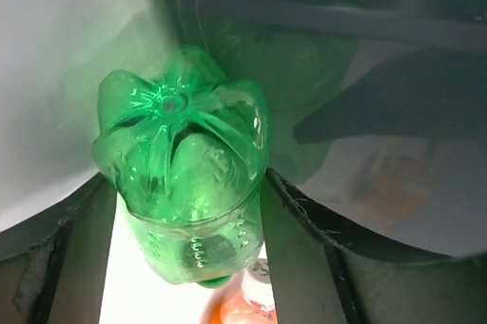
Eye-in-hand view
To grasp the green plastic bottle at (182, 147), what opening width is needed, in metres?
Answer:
Close to 0.057 metres.
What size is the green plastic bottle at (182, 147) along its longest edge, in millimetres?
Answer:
close to 88 millimetres
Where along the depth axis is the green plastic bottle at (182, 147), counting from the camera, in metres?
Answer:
About 0.113 metres from the camera.
